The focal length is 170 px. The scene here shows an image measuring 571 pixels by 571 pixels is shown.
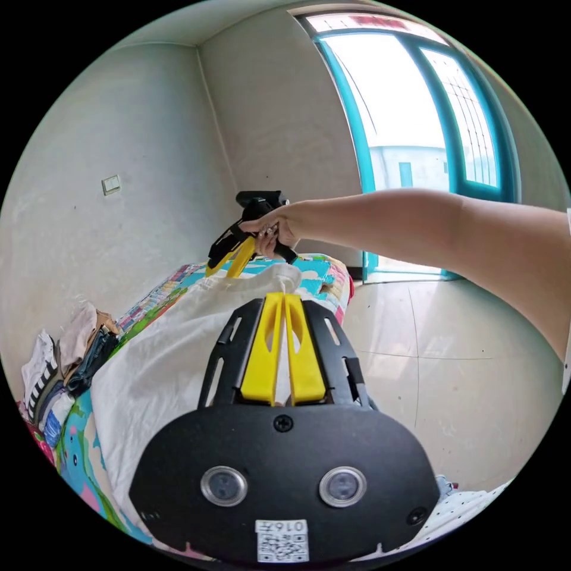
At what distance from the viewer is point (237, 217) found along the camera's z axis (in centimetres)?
184.0

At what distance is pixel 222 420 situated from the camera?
0.145ft

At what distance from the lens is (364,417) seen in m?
0.045

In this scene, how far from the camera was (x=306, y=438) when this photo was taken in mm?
41
